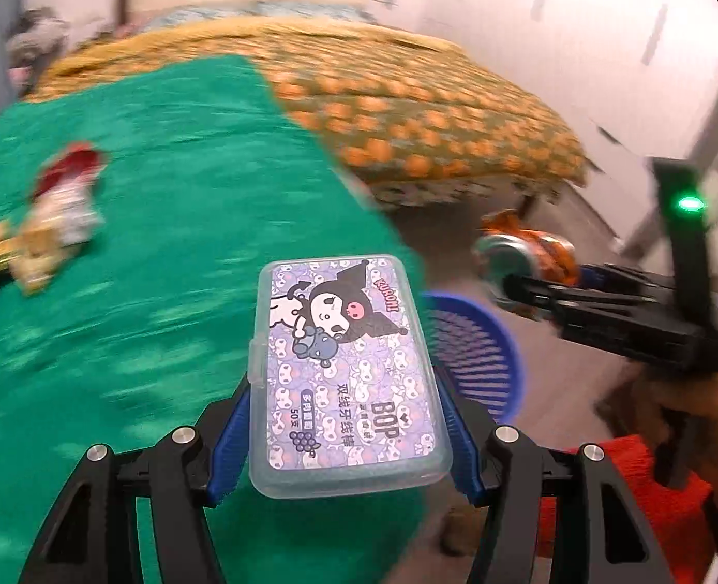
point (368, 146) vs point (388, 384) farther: point (368, 146)
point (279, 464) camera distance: 76 mm
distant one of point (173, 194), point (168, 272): point (173, 194)
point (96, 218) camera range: 176 mm
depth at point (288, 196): 257 mm
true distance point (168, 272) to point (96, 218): 84 mm
